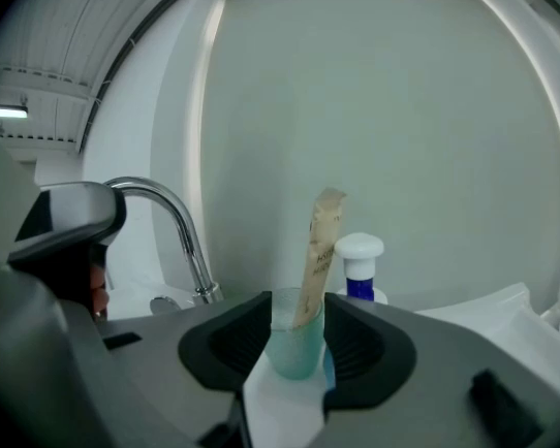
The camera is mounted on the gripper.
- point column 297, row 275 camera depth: 399 mm.
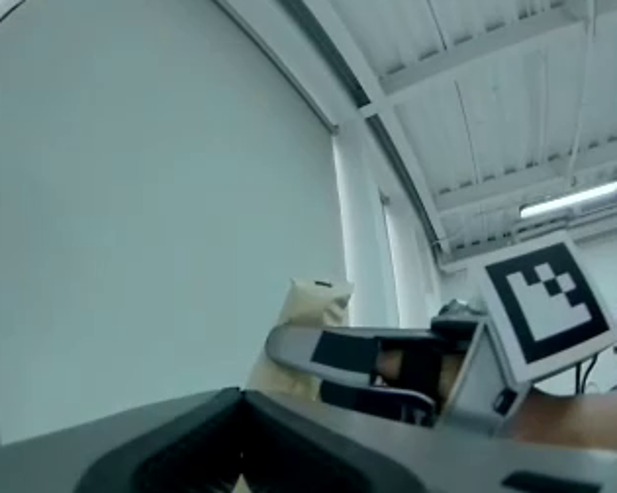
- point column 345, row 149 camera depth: 1681 mm.
